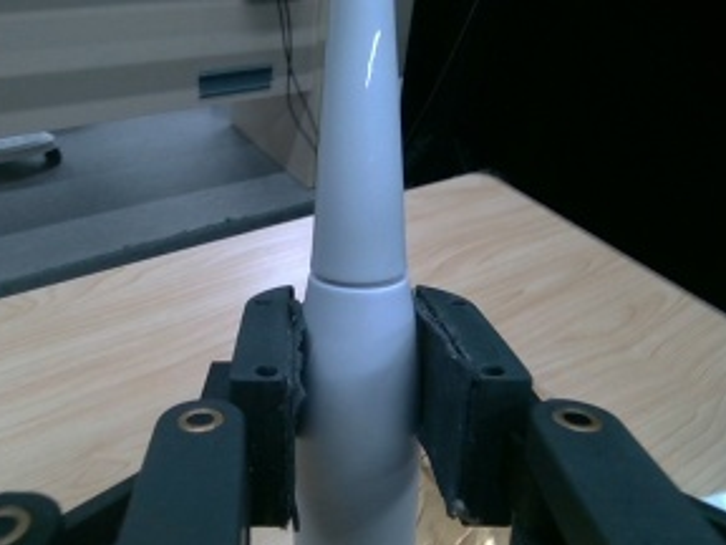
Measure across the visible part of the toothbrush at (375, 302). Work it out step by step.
Physical size ≈ 1.8 cm
Endpoints: (307, 301), (413, 304)
Apparent size = √((413 - 307)² + (304 - 301)²) = 106 px
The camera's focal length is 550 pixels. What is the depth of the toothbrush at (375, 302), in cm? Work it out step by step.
Depth = focal length · physical size / apparent size = 550 · 1.8 / 106 = 9.3 cm
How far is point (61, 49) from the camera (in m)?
1.148
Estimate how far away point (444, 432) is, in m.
0.085
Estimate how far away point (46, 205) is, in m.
1.534
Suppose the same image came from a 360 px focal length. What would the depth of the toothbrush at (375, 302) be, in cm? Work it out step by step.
Depth = focal length · physical size / apparent size = 360 · 1.8 / 106 = 6.1 cm
